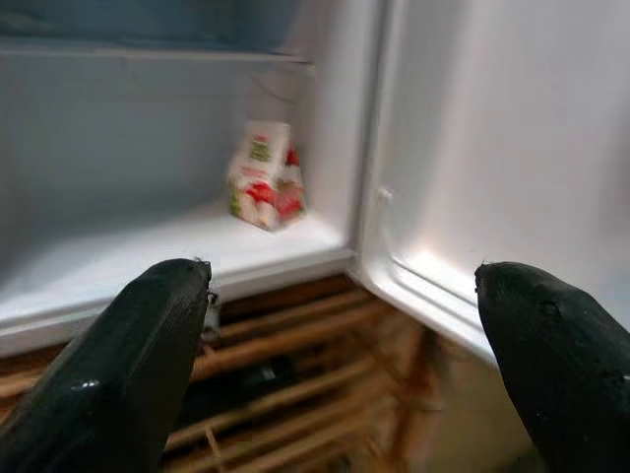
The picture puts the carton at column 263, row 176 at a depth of 44.8 centimeters.
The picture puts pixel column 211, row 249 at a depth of 42.0 centimeters.
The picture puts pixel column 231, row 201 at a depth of 47.7 centimeters.
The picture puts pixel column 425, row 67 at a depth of 30.5 centimeters.
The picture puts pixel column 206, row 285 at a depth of 9.7 centimeters.
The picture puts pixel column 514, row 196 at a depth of 29.9 centimeters.
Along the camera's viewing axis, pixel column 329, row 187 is 45.1 centimeters out.
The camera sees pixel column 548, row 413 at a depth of 7.2 centimeters.
